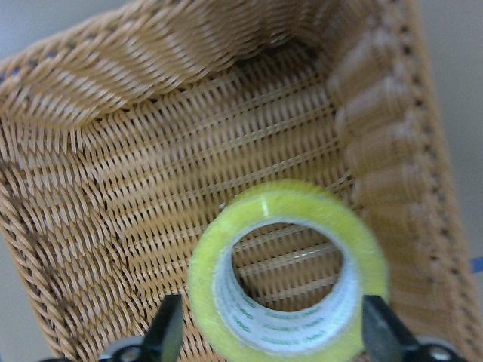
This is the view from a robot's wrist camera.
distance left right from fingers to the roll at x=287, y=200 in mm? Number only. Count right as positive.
13
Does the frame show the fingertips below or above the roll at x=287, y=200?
below
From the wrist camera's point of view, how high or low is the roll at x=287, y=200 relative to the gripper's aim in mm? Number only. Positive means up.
42
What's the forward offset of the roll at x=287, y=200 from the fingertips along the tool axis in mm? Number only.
48
